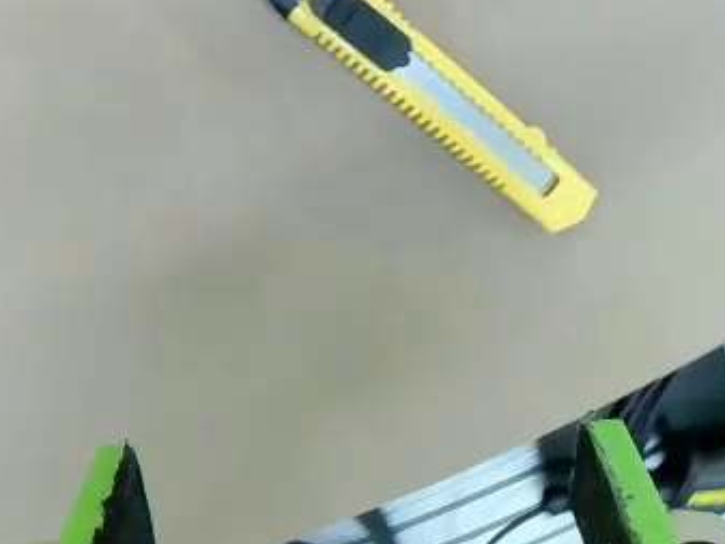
For this image, is the utility knife at (433, 104) less than 0.1 meters away from the camera? Return a boolean.
false
depth from camera for the point at (338, 166)
0.270 meters
Is the camera more than 0.2 meters away from the point at (482, 203)? Return a boolean.
true
how far between the utility knife at (433, 104) and the point at (596, 310)
0.107 meters
Find the distance between the point at (211, 390) and the camera.
0.293 meters
